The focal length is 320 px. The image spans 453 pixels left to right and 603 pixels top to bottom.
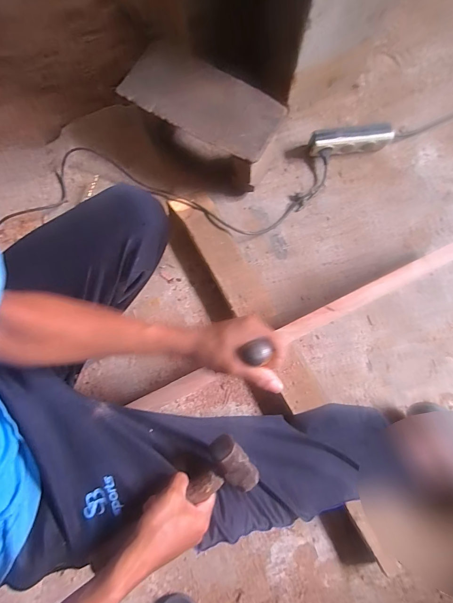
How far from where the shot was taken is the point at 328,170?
0.788 m

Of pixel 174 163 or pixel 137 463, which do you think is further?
pixel 174 163

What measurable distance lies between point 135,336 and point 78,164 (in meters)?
0.629

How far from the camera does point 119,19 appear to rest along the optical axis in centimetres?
93.4

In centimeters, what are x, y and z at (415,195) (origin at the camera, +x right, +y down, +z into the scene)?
(46.8, -26.4, 79.1)

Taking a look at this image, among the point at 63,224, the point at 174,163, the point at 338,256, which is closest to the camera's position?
the point at 63,224

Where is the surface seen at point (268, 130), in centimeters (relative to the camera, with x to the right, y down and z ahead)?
(8.7, -35.7, 66.6)

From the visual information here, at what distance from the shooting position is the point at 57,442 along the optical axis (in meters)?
0.415

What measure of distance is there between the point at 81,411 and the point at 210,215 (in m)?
0.479

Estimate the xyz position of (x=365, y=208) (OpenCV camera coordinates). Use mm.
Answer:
(341, -229, 782)

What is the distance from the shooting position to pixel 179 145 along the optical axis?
0.812 meters

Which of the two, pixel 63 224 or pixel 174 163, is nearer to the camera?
pixel 63 224

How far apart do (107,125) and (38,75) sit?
1.071 feet

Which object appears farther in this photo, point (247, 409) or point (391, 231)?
point (391, 231)

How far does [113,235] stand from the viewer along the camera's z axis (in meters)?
0.385

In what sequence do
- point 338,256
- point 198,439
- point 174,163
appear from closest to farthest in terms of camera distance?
point 198,439 → point 338,256 → point 174,163

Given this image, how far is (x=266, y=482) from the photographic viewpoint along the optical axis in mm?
505

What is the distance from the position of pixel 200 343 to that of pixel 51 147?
2.470 feet

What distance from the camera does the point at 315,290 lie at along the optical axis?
732mm

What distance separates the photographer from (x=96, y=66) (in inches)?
36.26

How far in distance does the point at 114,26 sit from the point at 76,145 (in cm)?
43.4

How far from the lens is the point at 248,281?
69.2cm

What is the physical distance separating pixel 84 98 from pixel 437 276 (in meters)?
1.045
